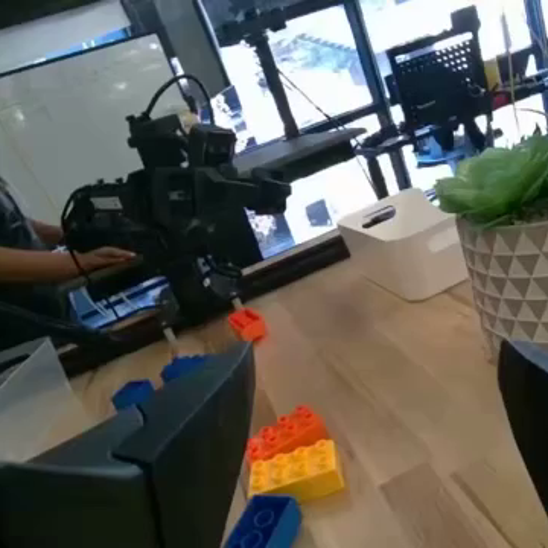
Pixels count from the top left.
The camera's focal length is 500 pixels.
Question: In comparison to the yellow-orange brick at (300, 474), how is the white bin at (411, 274) placed relative to the camera: closer or farther?
Answer: farther

Question: Which way across the photo must the white bin at (411, 274) be dragged so that it reaches the yellow-orange brick at (300, 474)? Answer right or left.
Answer: left

Question: Moving the white bin at (411, 274) toward the red-orange block at (297, 433): up or down, as seen in the picture?
Answer: down

